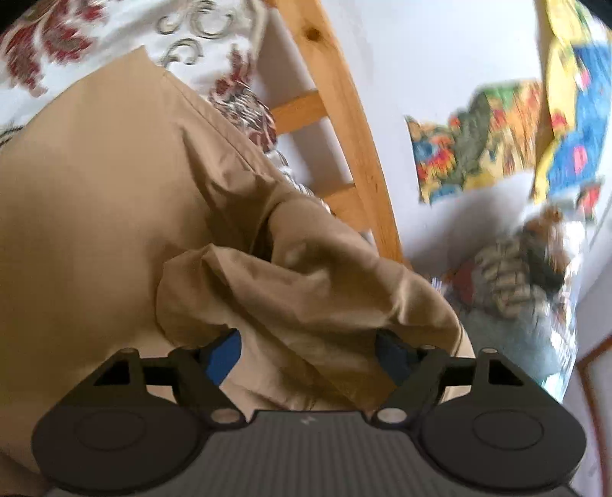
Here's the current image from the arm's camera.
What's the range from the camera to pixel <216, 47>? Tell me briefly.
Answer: In this image, the depth of pixel <216, 47> is roughly 23.1 centimeters.
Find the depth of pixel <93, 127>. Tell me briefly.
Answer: Along the camera's viewing axis, pixel <93, 127> is 11.0 centimeters out.
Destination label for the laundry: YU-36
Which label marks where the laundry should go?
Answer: The laundry should go to YU-36.
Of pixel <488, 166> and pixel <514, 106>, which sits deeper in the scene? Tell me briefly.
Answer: Measured from the camera, the farther of pixel <488, 166> and pixel <514, 106> is pixel <488, 166>.
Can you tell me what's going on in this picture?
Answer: A black gripper is positioned in front of a draped tan cloth, with a patterned fabric, a wooden frame, colorful pictures on a pale wall and a filled clear plastic bag behind it.
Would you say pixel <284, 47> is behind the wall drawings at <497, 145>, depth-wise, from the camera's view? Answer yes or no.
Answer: No
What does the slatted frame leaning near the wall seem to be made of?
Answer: Light-colored wood
